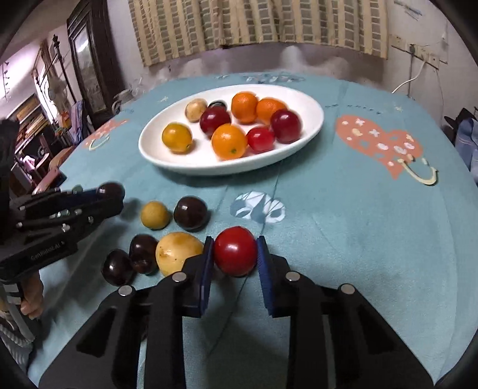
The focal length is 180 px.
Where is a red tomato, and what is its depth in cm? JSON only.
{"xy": [235, 250], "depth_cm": 10.8}
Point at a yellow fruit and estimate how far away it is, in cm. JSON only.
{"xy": [179, 253], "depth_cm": 10.6}
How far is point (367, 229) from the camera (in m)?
0.120
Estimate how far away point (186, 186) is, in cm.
18.8
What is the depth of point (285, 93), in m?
0.270
